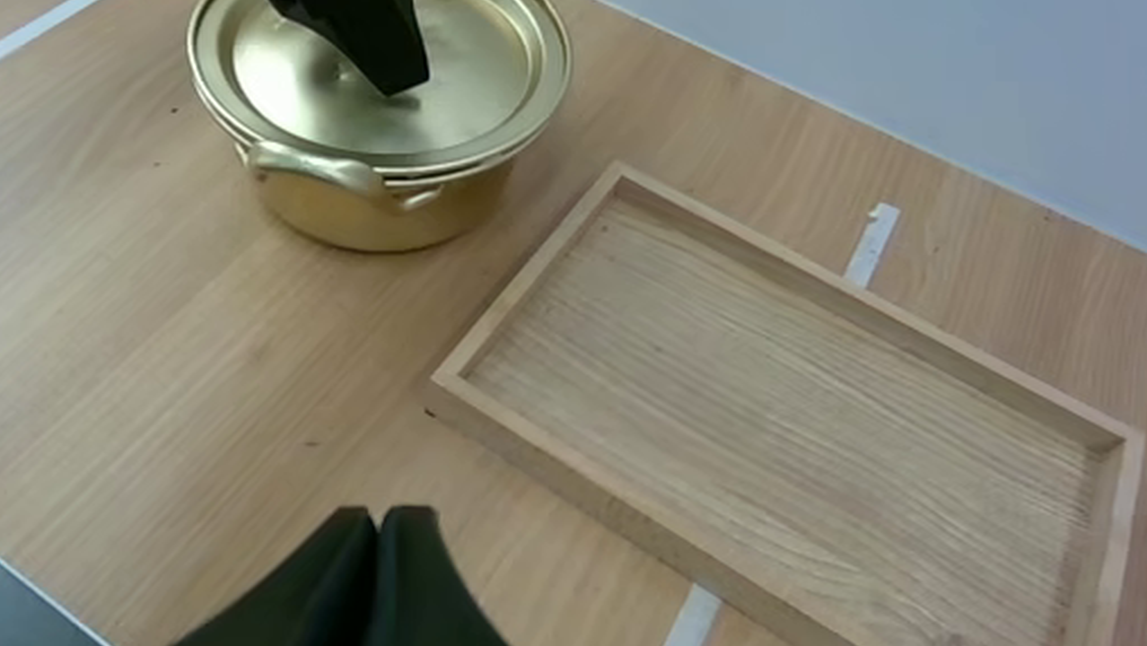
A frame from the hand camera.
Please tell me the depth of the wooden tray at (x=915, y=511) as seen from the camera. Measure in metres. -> 0.352 metres
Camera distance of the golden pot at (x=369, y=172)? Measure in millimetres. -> 328 millimetres
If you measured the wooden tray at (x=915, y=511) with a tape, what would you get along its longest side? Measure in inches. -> 10.2 inches
